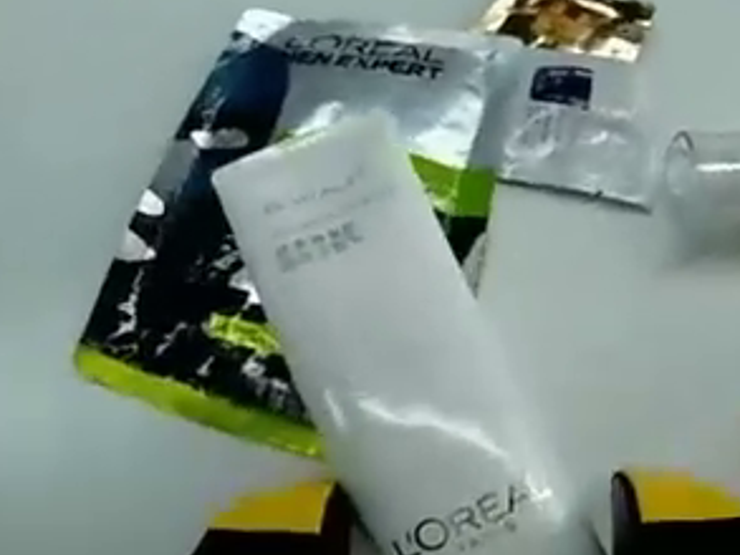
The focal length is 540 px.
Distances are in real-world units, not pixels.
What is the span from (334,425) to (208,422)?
38 millimetres

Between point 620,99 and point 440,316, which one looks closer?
point 440,316

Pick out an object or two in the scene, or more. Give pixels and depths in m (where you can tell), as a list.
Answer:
- gold packet [569,16]: 0.189 m
- dark-and-green sachet [215,258]: 0.163 m
- big white tube [405,389]: 0.130 m
- clear sachet [569,119]

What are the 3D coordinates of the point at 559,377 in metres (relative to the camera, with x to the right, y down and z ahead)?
(0.049, 0.027, 0.134)

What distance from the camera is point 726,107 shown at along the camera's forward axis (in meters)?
0.163

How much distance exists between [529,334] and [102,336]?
132 mm

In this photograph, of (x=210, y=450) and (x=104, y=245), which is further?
(x=104, y=245)

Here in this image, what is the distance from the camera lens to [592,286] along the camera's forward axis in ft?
0.469

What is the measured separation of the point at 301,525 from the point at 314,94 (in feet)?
0.474

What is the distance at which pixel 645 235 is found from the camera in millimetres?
147

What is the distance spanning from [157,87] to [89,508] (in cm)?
16.6

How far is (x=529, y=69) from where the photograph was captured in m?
0.178

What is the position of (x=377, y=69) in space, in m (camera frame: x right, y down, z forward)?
(0.001, -0.076, 0.186)

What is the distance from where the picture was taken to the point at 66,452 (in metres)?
0.145

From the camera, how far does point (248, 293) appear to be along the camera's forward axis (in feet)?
0.513

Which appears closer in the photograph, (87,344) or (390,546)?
(390,546)

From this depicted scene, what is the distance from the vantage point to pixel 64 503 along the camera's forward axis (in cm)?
13.8

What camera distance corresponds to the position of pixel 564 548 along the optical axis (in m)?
0.115
